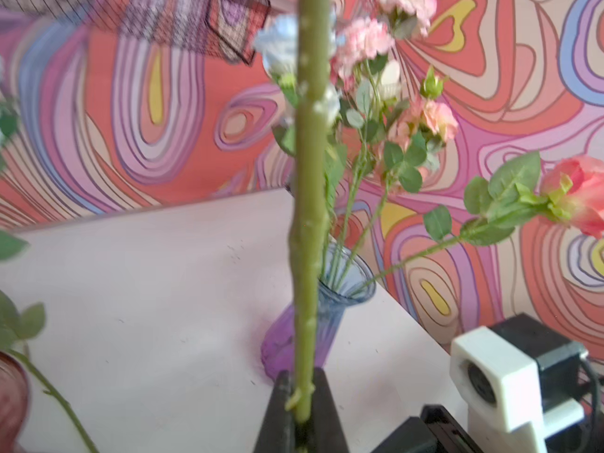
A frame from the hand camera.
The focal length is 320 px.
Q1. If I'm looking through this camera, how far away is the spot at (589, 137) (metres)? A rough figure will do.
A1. Approximately 0.54 m.

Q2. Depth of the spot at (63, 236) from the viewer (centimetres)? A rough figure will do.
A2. Estimated at 56 cm.

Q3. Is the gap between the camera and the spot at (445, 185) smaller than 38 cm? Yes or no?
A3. no

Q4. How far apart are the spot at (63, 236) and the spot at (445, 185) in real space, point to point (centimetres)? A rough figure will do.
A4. Looks like 78 cm.

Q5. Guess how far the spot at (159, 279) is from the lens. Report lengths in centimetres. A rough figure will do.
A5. Somewhere near 57 cm.

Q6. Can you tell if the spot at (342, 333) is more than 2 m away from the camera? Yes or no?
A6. no

